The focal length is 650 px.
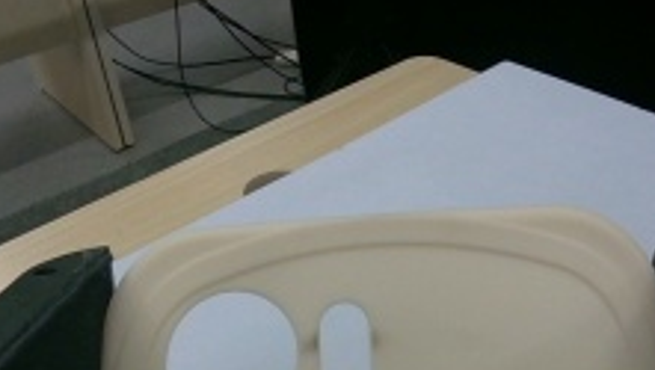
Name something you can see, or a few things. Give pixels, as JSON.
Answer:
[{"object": "floor", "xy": [188, 16]}]

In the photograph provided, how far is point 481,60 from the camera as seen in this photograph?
4.286ft

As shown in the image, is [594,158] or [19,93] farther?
[19,93]

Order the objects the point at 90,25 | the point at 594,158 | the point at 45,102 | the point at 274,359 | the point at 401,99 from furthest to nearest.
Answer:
the point at 45,102
the point at 90,25
the point at 401,99
the point at 594,158
the point at 274,359

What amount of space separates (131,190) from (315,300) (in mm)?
435

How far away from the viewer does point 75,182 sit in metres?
1.654

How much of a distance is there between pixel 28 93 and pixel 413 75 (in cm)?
183.8

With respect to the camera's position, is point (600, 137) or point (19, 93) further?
point (19, 93)

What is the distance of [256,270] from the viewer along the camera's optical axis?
8.3 cm

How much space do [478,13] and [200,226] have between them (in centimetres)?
97.8

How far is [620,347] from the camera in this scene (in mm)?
80

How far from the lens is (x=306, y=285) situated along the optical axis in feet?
0.270

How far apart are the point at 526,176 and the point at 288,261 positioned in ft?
1.261

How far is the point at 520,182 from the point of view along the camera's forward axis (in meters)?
0.435

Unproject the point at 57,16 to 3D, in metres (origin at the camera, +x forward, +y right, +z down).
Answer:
(1.531, -0.629, -0.392)

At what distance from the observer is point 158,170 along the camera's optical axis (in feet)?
5.490

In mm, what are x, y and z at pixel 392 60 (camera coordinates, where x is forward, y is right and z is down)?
(1490, 149, -280)

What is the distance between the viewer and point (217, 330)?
0.342 meters
